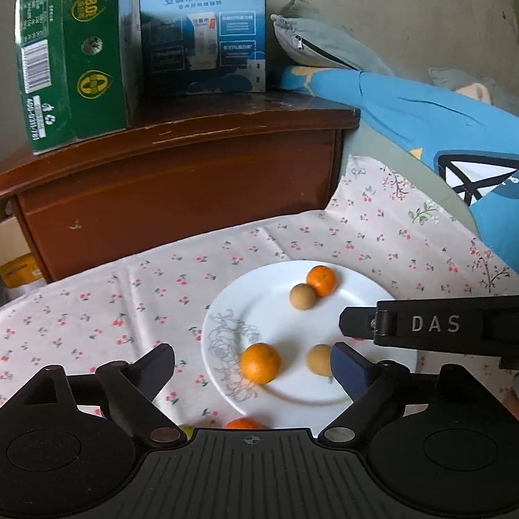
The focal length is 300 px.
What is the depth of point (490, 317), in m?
0.07
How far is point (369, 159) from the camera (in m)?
0.37
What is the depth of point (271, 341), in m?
0.28
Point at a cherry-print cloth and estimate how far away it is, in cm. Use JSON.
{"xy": [380, 228], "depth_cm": 38.9}
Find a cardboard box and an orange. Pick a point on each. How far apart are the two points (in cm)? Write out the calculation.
Cardboard box: pixel (198, 47), depth: about 42.0 cm
Orange: pixel (260, 363), depth: about 22.9 cm
Offset across the image: about 49.7 cm
Depth offset = 42.0 - 22.9 = 19.1 cm
Straight-line distance = sqrt(offset across the image^2 + depth offset^2) = sqrt(49.7^2 + 19.1^2) = 53.2 cm
